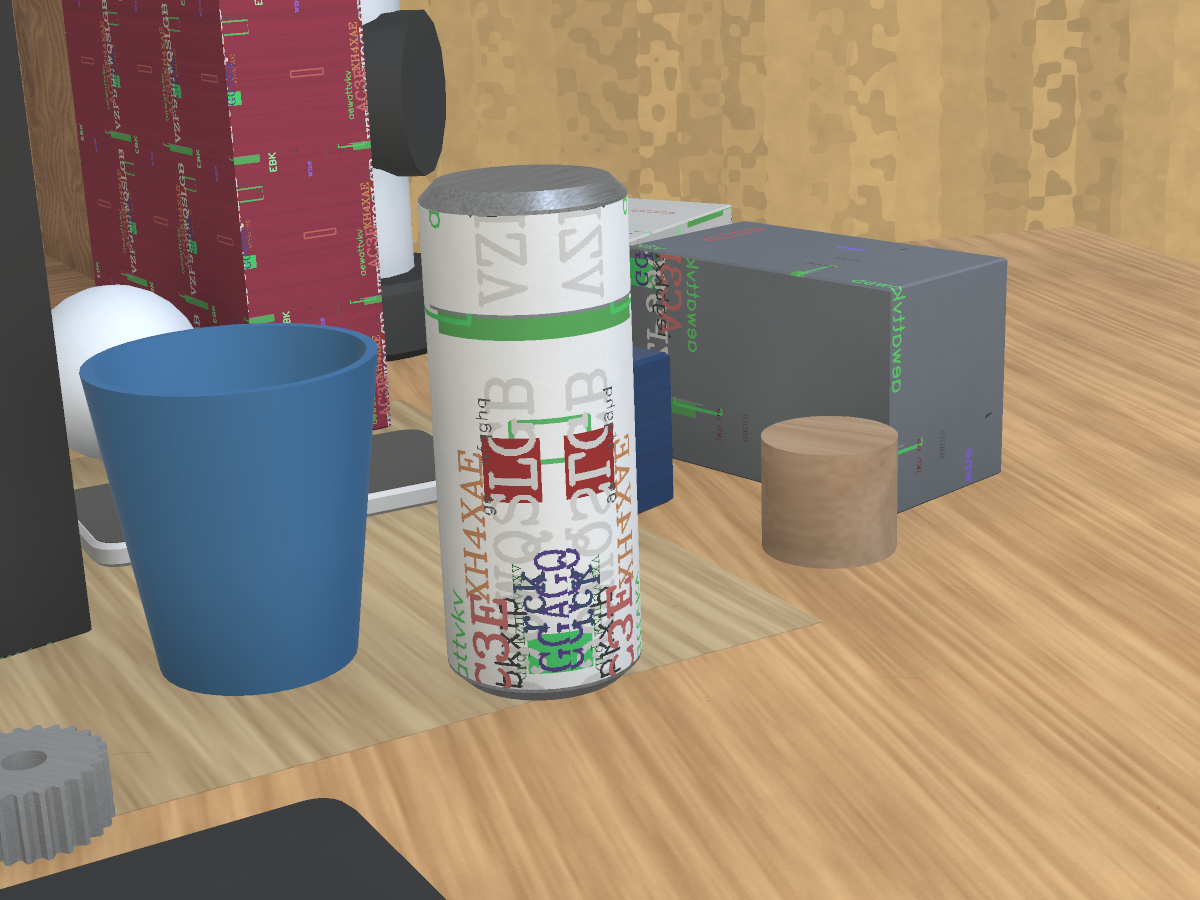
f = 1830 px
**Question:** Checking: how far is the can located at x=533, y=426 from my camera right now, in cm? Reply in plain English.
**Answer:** 45.5 cm or so.

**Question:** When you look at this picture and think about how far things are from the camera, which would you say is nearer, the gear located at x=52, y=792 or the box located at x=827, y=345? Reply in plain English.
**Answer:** the gear

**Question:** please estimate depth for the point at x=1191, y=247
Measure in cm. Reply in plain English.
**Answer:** It's roughly 336.5 cm from the lens.

